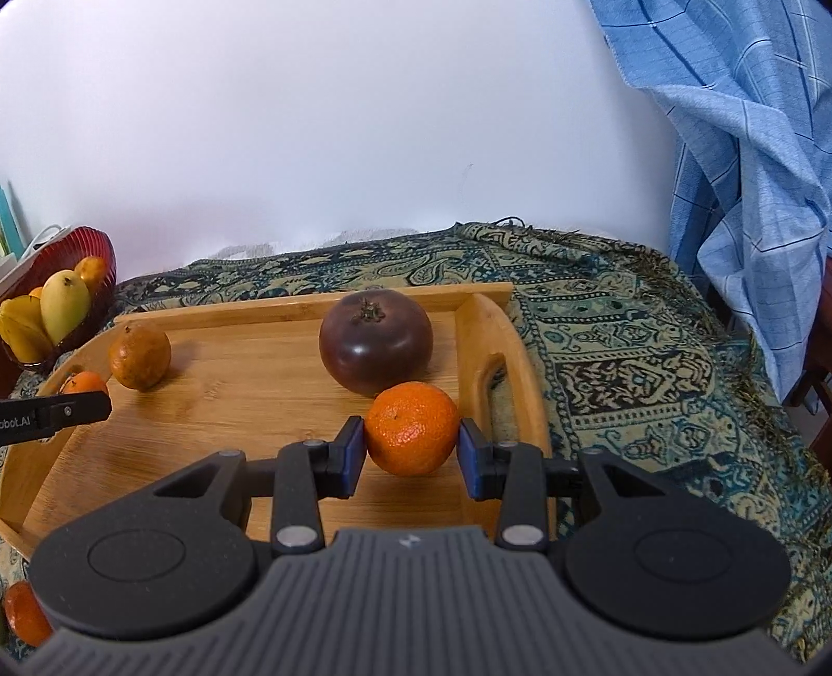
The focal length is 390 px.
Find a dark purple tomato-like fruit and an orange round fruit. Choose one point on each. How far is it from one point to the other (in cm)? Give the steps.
Dark purple tomato-like fruit: at (377, 336), depth ≈ 20.1 cm
Orange round fruit: at (411, 423), depth ≈ 12.7 cm
Gap in the image plane ≈ 3.3 cm
Depth gap = 20.1 - 12.7 = 7.4 cm
Total distance = √(gap in the image plane² + depth gap²) = √(3.3² + 7.4²) = 8.1 cm
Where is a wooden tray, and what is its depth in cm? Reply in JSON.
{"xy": [249, 384], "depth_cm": 24.0}
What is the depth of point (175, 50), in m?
0.353
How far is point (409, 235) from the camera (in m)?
0.462
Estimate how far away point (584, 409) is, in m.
0.202
